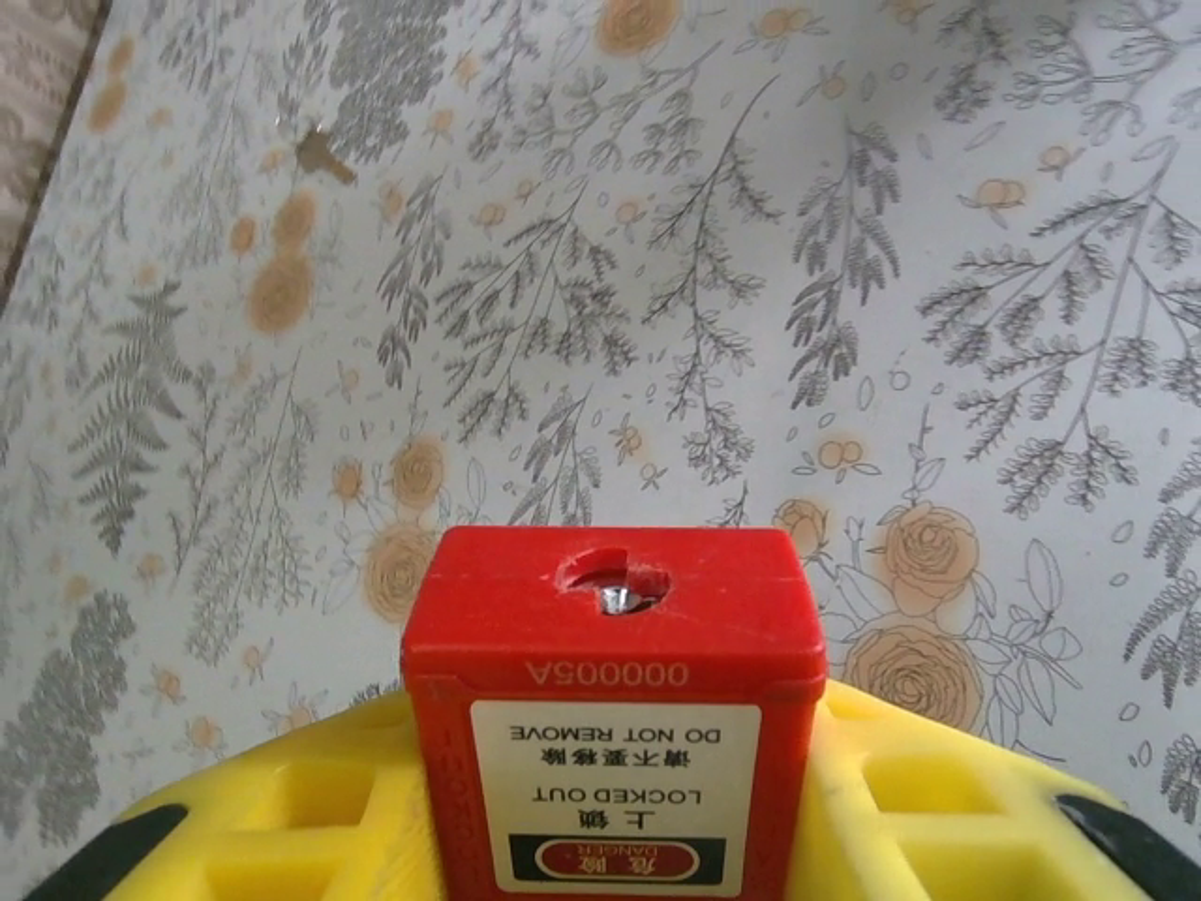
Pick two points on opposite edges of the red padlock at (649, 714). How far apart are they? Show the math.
Physical size ≈ 3.6 cm
Endpoints: (417, 714), (811, 714)
Size in pixels = 811 - 417 = 394 px
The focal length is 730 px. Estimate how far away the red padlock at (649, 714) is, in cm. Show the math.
Depth = focal length · physical size / size in pixels = 730 · 3.6 / 394 = 6.7 cm
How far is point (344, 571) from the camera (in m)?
0.314
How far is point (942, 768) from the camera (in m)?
0.068
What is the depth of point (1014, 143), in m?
0.238
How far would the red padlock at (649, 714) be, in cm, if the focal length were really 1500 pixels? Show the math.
Depth = focal length · physical size / size in pixels = 1500 · 3.6 / 394 = 13.7 cm
